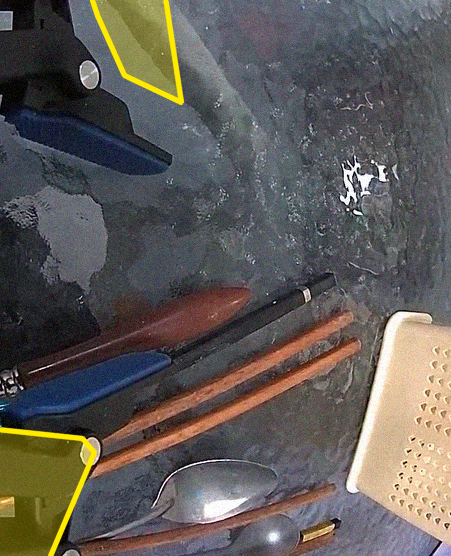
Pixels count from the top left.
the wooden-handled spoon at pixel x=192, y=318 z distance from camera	145 millimeters
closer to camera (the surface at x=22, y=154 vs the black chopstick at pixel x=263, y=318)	the surface at x=22, y=154
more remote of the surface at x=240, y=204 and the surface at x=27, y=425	the surface at x=240, y=204
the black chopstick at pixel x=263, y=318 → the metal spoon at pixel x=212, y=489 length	82 millimeters
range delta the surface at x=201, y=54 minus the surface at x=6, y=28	41 millimeters
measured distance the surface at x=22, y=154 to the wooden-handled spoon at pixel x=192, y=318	84 millimeters
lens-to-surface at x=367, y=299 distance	223 millimeters
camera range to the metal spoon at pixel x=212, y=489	158 millimeters
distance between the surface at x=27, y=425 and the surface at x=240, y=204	125 millimeters
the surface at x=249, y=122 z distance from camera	161 millimeters
